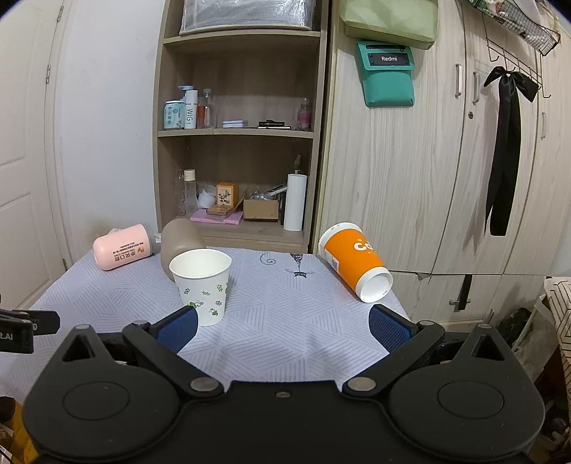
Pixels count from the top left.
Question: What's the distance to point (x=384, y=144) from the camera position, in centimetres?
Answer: 60.0

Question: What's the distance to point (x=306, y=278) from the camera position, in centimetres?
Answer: 43.8

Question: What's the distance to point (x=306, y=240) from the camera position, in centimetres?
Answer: 79.0

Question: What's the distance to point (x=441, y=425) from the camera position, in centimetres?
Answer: 3.7

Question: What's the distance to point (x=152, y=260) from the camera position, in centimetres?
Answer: 44.2

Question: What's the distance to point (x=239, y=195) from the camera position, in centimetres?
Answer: 100.3

